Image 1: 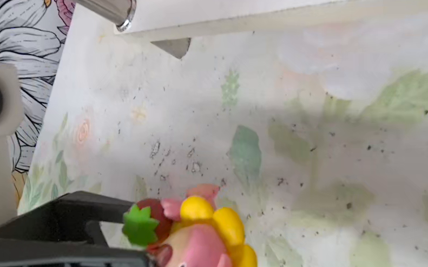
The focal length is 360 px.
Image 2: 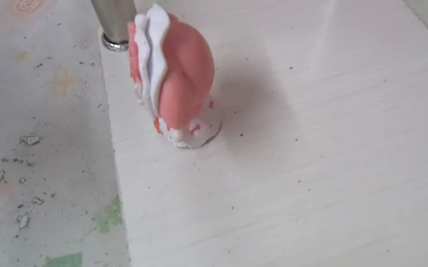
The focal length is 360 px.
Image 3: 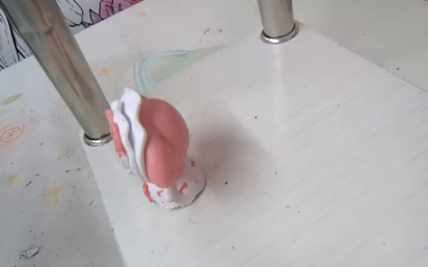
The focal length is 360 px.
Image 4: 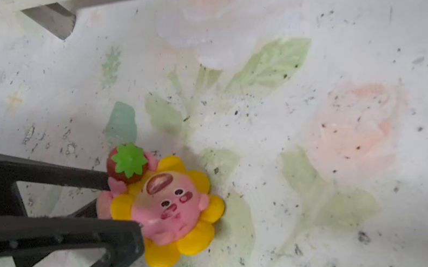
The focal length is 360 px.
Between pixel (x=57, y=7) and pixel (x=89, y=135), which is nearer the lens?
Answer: pixel (x=89, y=135)
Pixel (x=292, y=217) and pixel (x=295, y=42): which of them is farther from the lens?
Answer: pixel (x=295, y=42)
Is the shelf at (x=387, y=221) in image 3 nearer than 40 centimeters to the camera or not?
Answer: Yes
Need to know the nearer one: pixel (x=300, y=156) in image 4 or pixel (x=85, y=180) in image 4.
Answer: pixel (x=300, y=156) in image 4
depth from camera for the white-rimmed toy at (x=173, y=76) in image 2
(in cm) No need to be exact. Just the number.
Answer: 15
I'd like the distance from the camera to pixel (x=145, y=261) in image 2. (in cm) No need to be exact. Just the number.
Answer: 16
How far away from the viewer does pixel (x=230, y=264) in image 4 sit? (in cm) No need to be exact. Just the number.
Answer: 18
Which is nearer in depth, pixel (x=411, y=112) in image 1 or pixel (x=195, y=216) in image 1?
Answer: pixel (x=195, y=216) in image 1
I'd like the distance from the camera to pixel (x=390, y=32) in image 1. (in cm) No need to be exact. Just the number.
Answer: 22
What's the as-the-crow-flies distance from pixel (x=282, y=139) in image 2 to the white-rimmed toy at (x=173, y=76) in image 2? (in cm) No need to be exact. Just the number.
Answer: 7
